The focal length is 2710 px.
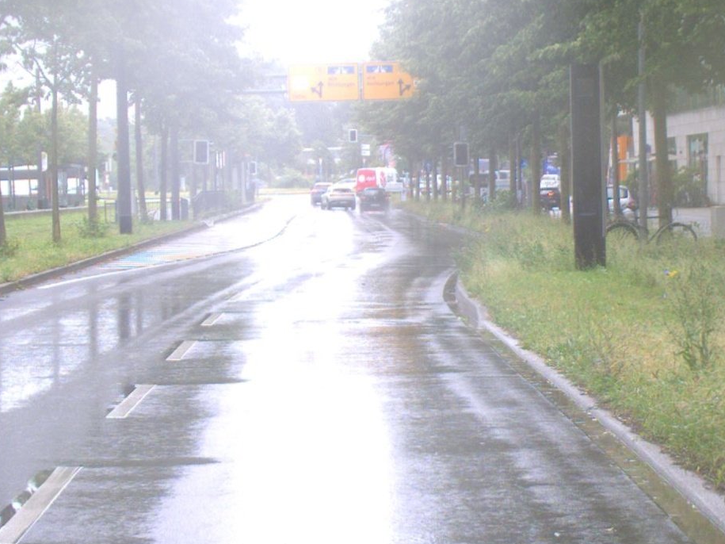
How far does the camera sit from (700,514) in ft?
46.4

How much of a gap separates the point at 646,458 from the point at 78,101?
4538cm

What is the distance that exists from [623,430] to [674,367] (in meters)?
0.96

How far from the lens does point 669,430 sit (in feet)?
49.4

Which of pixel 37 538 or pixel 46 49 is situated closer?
pixel 37 538

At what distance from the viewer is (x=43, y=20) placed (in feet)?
192

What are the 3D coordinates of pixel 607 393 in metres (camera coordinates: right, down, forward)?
(1.65, 0.81, 18.27)

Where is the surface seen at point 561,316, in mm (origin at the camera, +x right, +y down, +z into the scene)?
(1938, 427, 26444)

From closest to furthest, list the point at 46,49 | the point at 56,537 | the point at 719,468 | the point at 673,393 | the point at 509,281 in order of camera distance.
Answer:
1. the point at 56,537
2. the point at 719,468
3. the point at 673,393
4. the point at 509,281
5. the point at 46,49

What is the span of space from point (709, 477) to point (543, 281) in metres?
19.3

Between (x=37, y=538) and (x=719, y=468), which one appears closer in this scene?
(x=37, y=538)

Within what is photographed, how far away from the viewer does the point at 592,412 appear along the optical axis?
20.4m

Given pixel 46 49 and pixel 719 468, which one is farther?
pixel 46 49

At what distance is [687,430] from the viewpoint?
14.8m

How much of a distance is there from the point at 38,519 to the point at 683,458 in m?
3.73

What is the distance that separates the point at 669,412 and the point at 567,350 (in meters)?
6.56

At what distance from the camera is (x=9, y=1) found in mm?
48479

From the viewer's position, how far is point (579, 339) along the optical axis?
2213 cm

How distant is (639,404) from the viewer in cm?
1673

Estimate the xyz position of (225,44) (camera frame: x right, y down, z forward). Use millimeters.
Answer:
(-4028, -6635, 79821)

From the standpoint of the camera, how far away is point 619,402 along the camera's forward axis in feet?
57.4

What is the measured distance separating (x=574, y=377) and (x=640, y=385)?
2859 mm

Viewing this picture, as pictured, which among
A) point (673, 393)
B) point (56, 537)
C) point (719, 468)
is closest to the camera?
point (56, 537)
